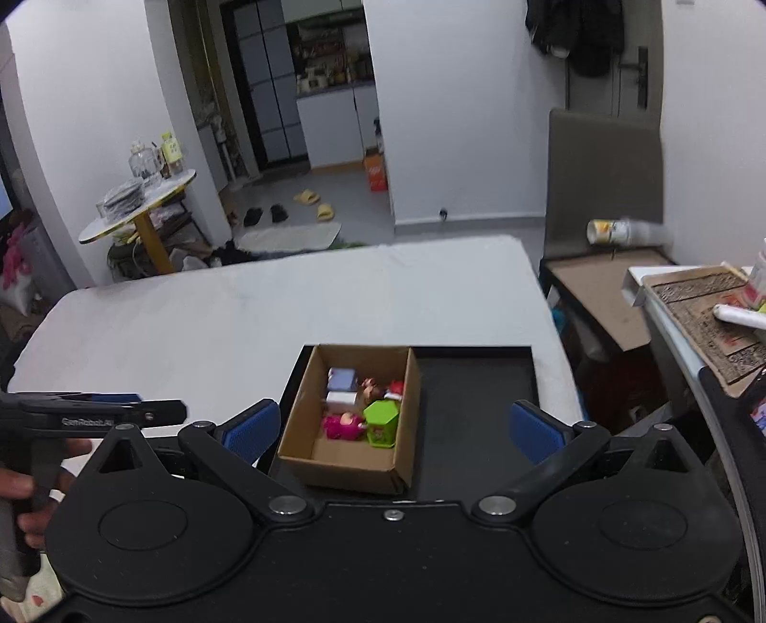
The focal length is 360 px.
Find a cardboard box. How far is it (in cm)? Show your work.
Location: (397, 364)
Opposite edges: (291, 410), (417, 422)
Apparent size = sqrt((417 - 291)^2 + (422 - 410)^2) = 127 px
Physical size ≈ 18.4 cm
Depth = focal length * physical size / apparent size = 360 * 18.4 / 127 = 52.2 cm
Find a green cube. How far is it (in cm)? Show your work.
Location: (381, 416)
Opposite edges: (381, 400), (381, 447)
Apparent size = 447 - 400 = 47 px
Physical size ≈ 7.0 cm
Depth = focal length * physical size / apparent size = 360 * 7.0 / 47 = 53.6 cm
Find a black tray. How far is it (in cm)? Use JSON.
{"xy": [467, 455], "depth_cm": 49.4}
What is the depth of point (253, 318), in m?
0.81
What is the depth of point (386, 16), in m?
1.17
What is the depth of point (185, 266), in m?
1.34
